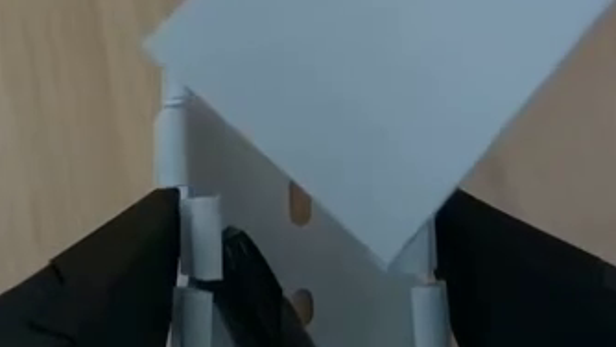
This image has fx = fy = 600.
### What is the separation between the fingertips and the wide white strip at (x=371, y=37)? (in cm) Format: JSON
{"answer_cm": 3.7}

